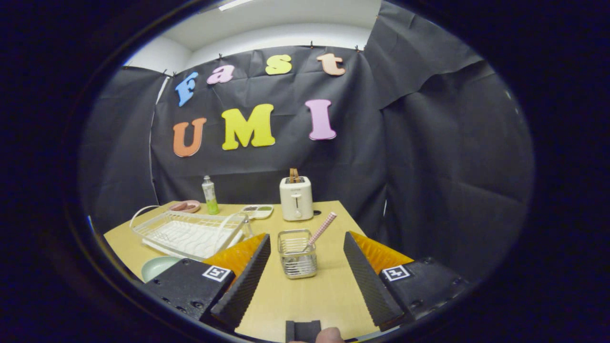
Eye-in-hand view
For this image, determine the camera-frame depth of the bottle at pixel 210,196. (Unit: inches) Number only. 25.1
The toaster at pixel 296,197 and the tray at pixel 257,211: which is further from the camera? tray
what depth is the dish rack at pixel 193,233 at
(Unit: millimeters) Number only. 377
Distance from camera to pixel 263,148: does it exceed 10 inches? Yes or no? Yes
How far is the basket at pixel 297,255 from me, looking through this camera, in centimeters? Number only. 24.2
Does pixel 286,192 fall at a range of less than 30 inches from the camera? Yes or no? Yes
